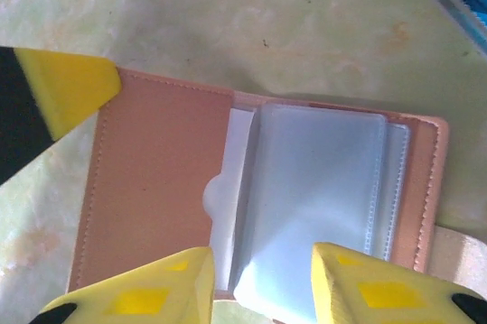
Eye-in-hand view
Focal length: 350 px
Distance from the claw tips to the snap strap at [479, 276] is estimated at 9.0 centimetres.
